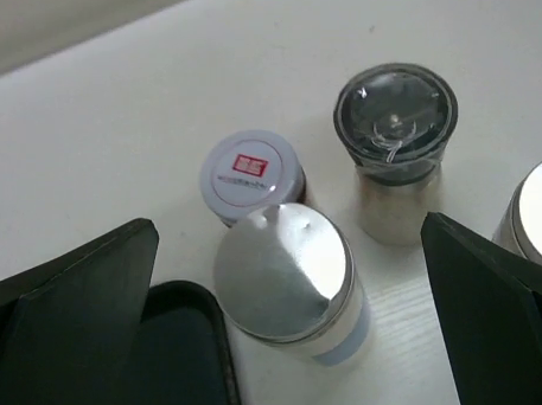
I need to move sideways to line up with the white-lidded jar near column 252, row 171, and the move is 2.5 centimeters left.
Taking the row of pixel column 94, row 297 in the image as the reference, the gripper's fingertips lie above it.
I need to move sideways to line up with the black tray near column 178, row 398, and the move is 8.0 centimeters left.
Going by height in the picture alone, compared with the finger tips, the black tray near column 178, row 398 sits lower.
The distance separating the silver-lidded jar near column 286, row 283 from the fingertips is 4.5 centimeters.
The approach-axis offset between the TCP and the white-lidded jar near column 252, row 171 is 9.5 centimeters.
